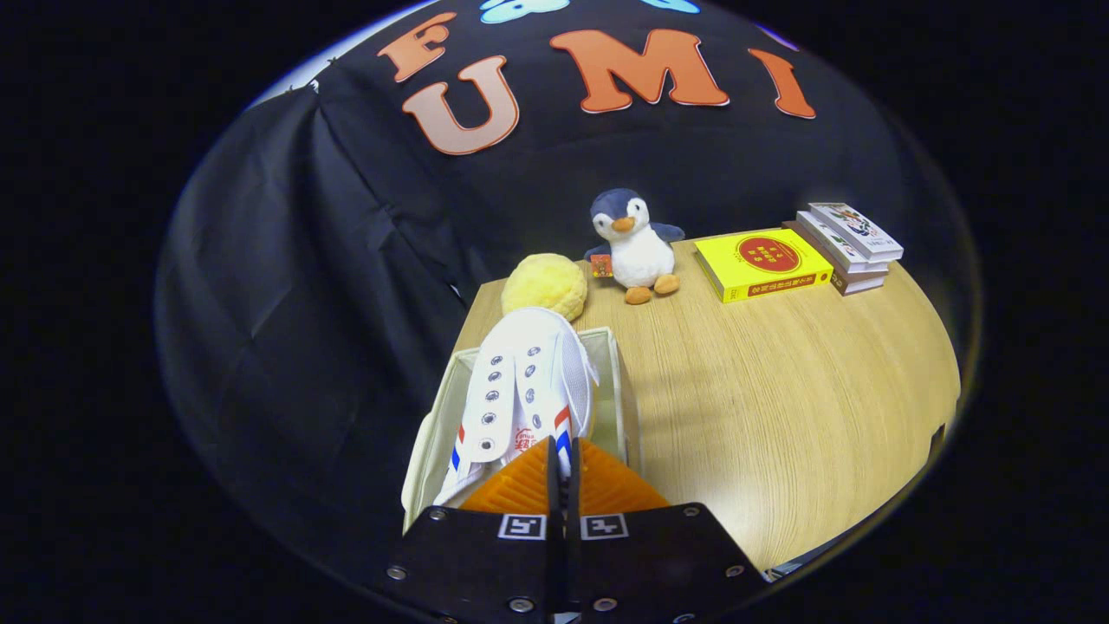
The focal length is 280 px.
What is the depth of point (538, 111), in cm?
48.9
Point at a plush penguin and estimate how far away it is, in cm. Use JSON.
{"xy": [632, 247], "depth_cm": 46.6}
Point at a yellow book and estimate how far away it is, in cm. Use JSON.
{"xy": [762, 264], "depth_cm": 43.0}
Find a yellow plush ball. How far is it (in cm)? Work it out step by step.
Position in the image: (546, 286)
Edges: (506, 281), (588, 290)
Apparent size = sqrt((588 - 506)^2 + (290 - 281)^2) = 82 px
Real size ≈ 14.8 cm
Depth = focal length * real size / apparent size = 280 * 14.8 / 82 = 50.5 cm
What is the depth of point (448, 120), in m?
0.52
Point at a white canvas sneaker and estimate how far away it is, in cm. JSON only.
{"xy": [520, 381], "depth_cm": 17.2}
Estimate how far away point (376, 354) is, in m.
0.82
